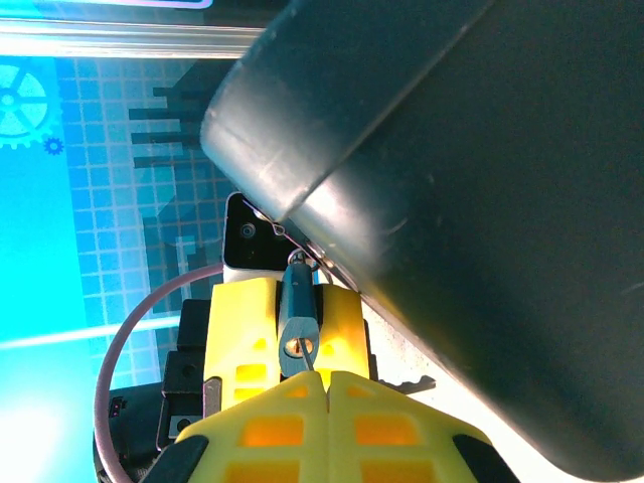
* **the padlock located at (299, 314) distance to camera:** 107 millimeters.
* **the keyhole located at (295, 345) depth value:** 112 millimeters.
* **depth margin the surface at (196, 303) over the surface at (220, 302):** 57 millimeters.
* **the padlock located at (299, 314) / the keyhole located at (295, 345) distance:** 11 millimeters.
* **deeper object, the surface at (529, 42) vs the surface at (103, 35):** The surface at (103, 35).
